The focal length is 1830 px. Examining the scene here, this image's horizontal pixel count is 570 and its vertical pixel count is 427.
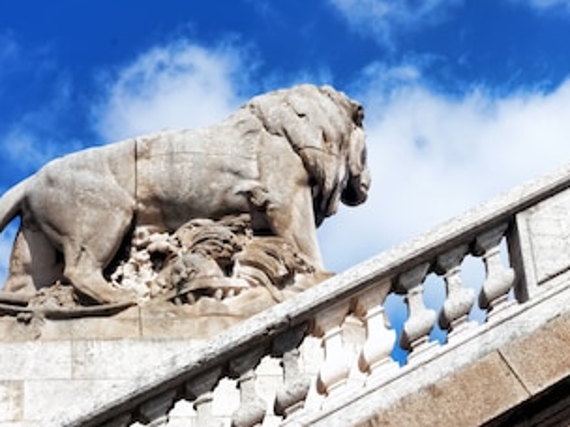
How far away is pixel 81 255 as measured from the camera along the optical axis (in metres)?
12.3

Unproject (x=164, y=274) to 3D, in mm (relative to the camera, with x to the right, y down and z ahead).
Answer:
(-800, 403, 12227)

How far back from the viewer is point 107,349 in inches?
457

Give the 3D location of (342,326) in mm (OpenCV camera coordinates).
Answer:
(284, 563, 9108)

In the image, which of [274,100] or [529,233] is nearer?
[529,233]

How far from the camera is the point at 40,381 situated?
11436 millimetres

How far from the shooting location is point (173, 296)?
1197cm

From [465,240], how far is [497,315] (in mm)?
454

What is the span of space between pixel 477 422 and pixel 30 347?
389cm

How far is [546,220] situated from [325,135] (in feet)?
13.7

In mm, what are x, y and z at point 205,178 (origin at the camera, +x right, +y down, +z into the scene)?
(-550, -240, 12722)

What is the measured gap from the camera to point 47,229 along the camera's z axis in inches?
491

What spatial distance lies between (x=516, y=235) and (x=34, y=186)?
445 centimetres

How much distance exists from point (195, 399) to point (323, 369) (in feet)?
2.05

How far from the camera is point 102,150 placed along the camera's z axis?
12782mm

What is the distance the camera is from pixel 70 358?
11549mm

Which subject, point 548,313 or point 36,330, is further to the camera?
point 36,330

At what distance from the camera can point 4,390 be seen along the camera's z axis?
11.4m

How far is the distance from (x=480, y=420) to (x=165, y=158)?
4.67 metres

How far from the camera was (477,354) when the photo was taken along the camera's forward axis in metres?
8.85

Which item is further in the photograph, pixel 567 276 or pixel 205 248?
pixel 205 248
